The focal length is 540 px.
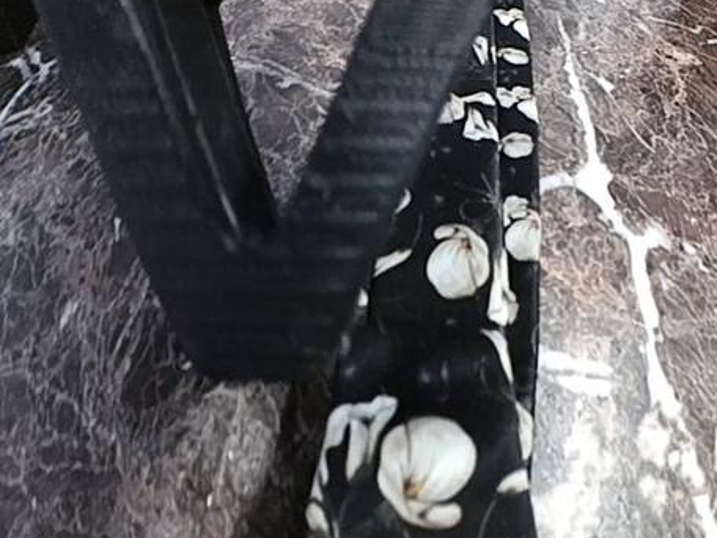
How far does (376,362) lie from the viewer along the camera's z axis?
0.341 ft

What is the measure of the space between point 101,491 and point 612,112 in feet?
0.672

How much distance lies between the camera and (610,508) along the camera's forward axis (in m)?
0.110

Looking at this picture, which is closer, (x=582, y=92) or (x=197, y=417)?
(x=197, y=417)

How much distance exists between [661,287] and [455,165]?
2.80 inches

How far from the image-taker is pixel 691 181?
166 millimetres

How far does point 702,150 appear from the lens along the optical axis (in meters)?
0.176

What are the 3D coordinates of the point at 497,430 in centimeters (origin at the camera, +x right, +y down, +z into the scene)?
(2.4, 2.7, 8.7)

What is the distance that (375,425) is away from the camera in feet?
0.299

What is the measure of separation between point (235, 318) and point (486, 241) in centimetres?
9.0

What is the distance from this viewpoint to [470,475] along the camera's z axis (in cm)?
8.1

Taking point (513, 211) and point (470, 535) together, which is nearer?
point (470, 535)

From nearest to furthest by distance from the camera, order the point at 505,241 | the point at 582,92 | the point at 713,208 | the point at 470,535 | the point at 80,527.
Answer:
the point at 470,535 < the point at 80,527 < the point at 505,241 < the point at 713,208 < the point at 582,92

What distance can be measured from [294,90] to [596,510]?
0.159 meters

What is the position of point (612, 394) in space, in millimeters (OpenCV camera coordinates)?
(65, 32, 125)

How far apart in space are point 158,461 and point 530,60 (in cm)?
17.9

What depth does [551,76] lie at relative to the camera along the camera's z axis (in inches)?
7.52

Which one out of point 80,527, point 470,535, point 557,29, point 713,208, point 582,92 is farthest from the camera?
point 557,29

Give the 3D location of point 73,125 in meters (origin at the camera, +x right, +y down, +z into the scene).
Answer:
(-0.103, -0.053, 0.173)

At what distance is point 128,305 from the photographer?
0.135 metres

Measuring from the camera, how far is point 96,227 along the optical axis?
149 millimetres

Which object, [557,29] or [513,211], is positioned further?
[557,29]
